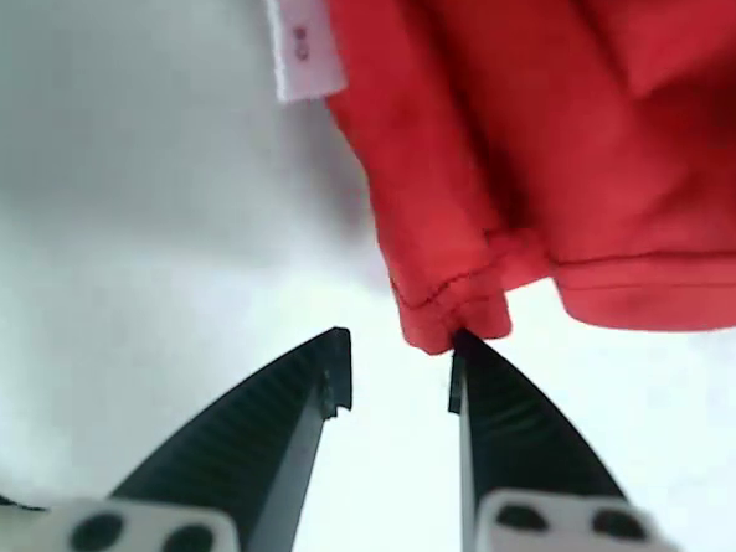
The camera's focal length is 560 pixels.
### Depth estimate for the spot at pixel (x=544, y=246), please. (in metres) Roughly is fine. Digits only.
0.12

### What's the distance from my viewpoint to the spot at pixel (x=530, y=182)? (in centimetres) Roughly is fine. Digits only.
11

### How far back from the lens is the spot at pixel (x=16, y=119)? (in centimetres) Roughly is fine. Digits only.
13

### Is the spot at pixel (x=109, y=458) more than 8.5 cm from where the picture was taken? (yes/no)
yes

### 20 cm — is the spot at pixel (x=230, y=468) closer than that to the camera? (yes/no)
yes

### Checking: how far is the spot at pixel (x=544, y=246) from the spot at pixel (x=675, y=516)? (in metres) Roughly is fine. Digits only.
0.11

